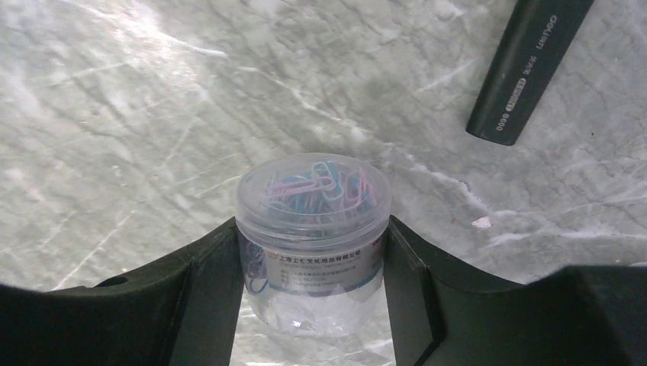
nearer the camera? the black marker seen at (526, 65) or pixel (10, 138)
=> the black marker seen at (526, 65)
Looking at this photo, what's the depth of pixel (375, 33)? No need to be exact. Don't use digits.
=> fifteen centimetres
Between pixel (10, 138) and the black marker seen at (526, 65), how far is it? No need to be exact. Don't use digits.
=> twenty-five centimetres
